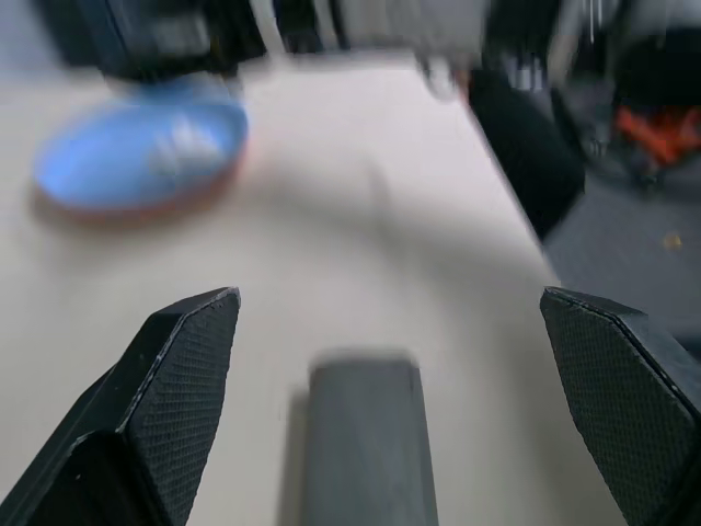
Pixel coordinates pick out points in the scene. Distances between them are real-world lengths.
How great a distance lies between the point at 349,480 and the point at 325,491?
0.038ft

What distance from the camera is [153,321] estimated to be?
0.245 ft

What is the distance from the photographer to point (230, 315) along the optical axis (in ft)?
0.324

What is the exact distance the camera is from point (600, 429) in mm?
77

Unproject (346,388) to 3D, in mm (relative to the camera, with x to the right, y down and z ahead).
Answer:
(-2, 63, 220)

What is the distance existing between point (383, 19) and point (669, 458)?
0.223 metres

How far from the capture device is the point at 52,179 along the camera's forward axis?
368 mm

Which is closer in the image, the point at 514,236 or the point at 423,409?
the point at 423,409

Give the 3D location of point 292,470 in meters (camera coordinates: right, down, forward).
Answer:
(-0.028, 0.101, 0.211)

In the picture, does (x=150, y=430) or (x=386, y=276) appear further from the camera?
(x=386, y=276)

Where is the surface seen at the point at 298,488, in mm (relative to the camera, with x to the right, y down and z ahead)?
(-25, 106, 204)

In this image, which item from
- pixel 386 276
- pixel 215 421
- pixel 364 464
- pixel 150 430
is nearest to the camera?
pixel 150 430

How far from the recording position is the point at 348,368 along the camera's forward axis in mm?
228

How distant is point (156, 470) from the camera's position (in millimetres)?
61

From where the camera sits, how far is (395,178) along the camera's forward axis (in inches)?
14.98

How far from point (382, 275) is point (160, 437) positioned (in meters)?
0.243

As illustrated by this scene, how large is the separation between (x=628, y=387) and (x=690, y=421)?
1.2 centimetres

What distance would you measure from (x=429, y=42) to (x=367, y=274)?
0.149m

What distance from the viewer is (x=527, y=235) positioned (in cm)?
32.7

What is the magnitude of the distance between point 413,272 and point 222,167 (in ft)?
0.651

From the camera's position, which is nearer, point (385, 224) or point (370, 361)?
point (370, 361)

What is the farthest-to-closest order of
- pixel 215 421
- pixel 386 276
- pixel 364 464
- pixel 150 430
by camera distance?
1. pixel 386 276
2. pixel 364 464
3. pixel 215 421
4. pixel 150 430

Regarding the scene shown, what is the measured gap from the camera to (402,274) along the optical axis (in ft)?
0.987
